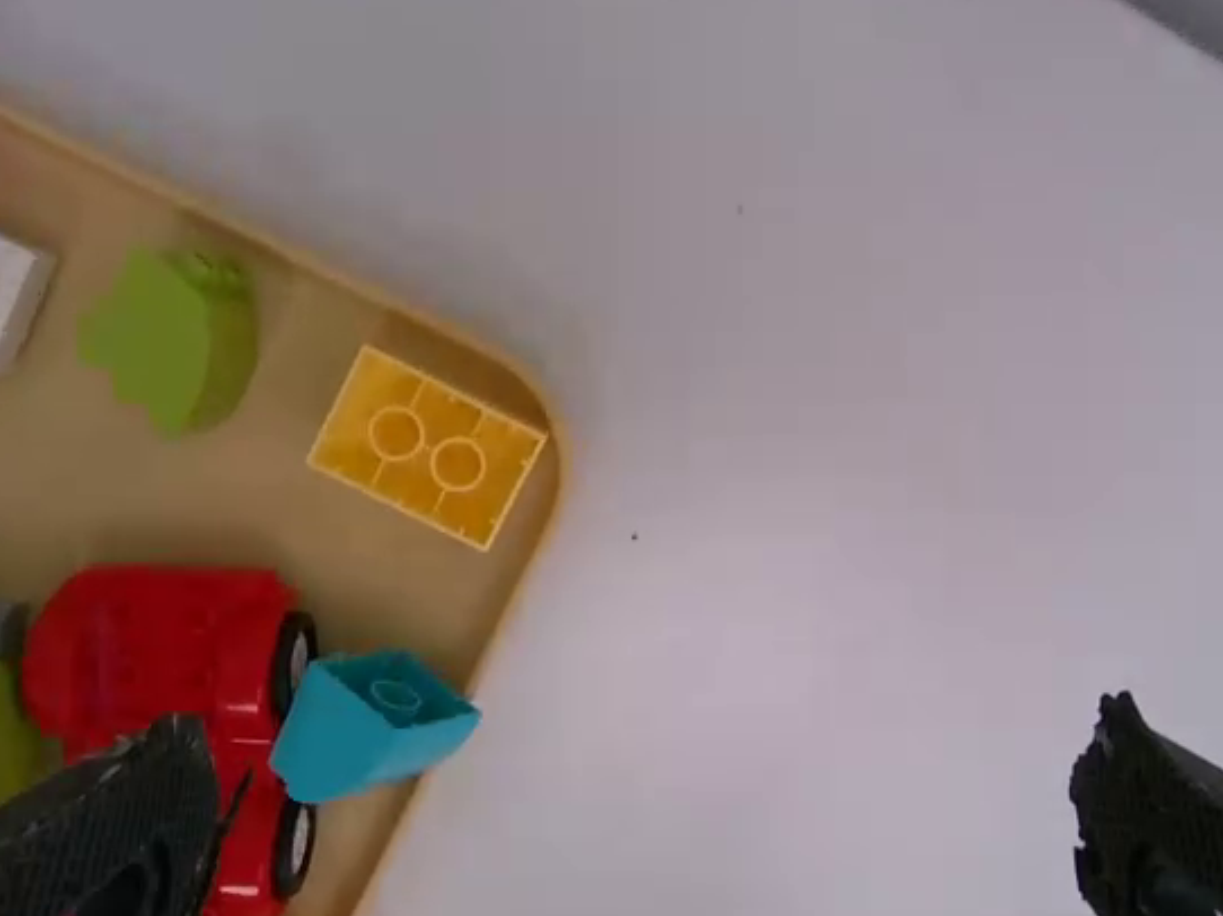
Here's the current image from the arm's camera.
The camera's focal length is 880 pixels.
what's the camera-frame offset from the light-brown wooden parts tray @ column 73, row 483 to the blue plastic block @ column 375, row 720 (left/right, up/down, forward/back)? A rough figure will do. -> right: 0.09 m / down: 0.05 m / back: 0.02 m
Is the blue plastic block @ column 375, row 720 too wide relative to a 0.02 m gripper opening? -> yes
